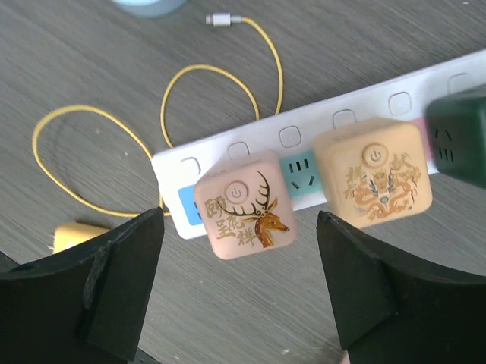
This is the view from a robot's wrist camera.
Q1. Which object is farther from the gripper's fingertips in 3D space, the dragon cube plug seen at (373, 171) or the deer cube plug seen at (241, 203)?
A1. the dragon cube plug

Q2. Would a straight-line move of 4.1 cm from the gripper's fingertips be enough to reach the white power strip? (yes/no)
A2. no

